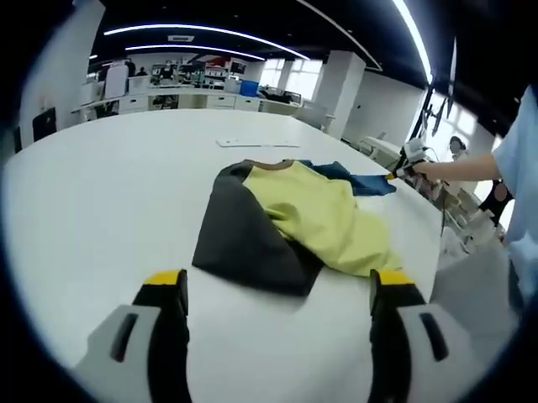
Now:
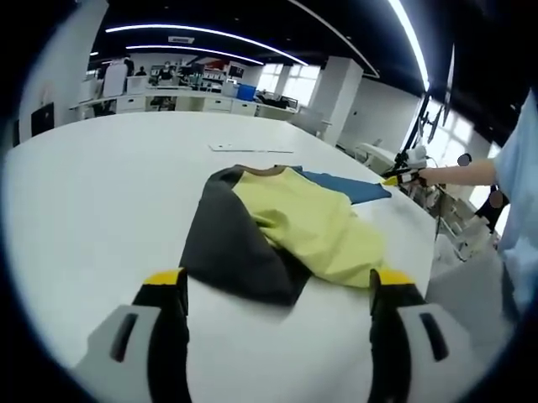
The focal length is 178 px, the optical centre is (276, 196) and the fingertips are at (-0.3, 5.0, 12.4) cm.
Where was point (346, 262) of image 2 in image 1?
[357, 252]
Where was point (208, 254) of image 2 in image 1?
[221, 248]
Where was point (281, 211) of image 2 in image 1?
[292, 204]
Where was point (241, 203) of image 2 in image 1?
[253, 197]
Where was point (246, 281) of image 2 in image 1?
[260, 273]
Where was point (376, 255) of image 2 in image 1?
[384, 246]
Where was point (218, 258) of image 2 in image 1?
[232, 251]
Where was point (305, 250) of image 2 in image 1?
[316, 242]
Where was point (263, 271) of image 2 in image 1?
[276, 263]
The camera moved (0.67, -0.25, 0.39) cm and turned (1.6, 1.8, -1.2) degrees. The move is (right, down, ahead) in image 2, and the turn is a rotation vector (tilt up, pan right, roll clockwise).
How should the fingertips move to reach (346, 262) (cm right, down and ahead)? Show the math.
In image 1: (357, 252)
Lens distortion: too large to triangulate
Estimated depth ≈ 20.7 cm
Right of the camera ≈ 9.1 cm
Down from the camera ≈ 8.5 cm
From the fingertips = (right, down, depth) - fingertips = (9.1, 8.5, 20.7) - (-0.3, 5.0, 12.4) = (9.4, 3.5, 8.3) cm
Is that point where the fingertips would close? no
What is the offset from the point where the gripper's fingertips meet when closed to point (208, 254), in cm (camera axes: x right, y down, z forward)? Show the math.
In image 1: (221, 248)
Lens distortion: small
With the camera's turn undone = (221, 248) rotated by (-1.6, -1.8, 1.2) degrees = (213, 253)
Disparity in x = 213 - 208 = 5 px, too small to triangulate
Estimated depth ≈ 17.3 cm
Right of the camera ≈ -7.3 cm
Down from the camera ≈ 6.2 cm
From the fingertips = (right, down, depth) - fingertips = (-7.3, 6.2, 17.3) - (-0.3, 5.0, 12.4) = (-7.0, 1.2, 4.9) cm
Is that point where the fingertips would close? no
